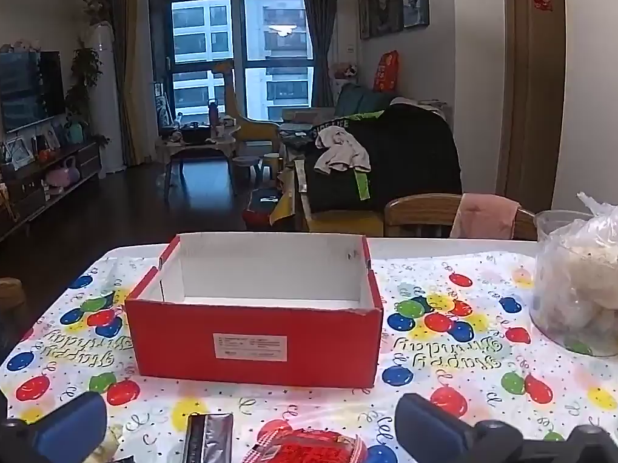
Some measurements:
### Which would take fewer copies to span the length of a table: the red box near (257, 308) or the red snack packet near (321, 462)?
the red box

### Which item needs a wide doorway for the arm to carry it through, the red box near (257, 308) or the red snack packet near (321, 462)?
the red box

